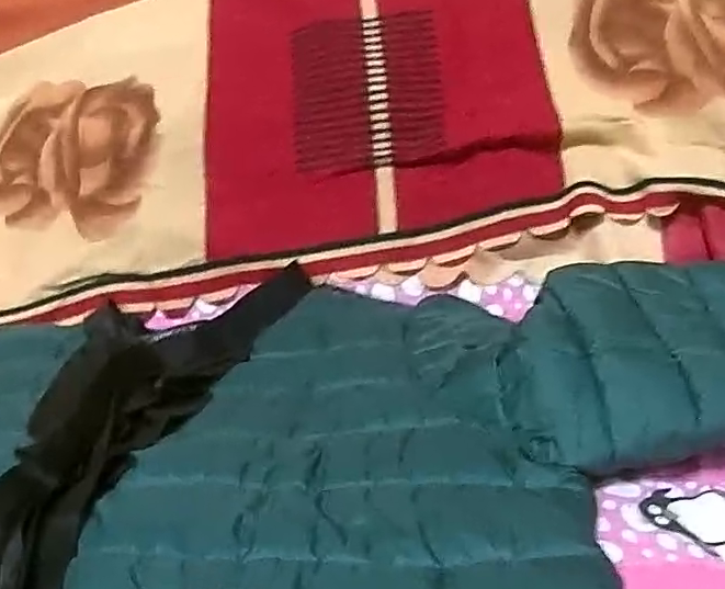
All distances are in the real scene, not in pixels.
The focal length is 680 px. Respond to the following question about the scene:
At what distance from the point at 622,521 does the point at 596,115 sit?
0.331 m

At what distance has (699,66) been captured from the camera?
463 millimetres

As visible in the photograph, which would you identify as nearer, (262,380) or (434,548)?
(434,548)

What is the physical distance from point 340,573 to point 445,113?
14.89 inches

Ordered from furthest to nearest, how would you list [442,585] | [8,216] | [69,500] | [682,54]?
[8,216]
[682,54]
[69,500]
[442,585]

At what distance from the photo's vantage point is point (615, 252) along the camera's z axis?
1.528ft

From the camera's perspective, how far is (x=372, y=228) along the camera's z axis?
0.508 meters

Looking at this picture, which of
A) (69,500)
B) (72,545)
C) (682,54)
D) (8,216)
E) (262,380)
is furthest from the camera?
(8,216)

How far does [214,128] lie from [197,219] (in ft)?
0.250

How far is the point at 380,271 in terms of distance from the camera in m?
0.505

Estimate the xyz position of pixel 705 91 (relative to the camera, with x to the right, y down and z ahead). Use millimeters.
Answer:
(251, -166, 456)

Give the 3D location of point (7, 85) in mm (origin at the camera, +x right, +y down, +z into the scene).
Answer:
(-360, -222, 592)

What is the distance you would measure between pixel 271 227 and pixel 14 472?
0.941 feet

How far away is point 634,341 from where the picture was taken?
0.318 metres

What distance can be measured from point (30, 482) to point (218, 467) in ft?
0.294

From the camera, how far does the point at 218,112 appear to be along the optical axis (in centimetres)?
53.6

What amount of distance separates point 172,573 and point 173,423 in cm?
11.8

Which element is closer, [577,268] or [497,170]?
[577,268]

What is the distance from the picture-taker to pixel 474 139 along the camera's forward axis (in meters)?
0.495

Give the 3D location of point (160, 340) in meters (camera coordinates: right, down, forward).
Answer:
(-0.134, 0.026, 0.435)

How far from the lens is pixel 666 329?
327 mm

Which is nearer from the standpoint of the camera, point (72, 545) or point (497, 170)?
point (72, 545)

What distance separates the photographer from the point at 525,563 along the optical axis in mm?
212
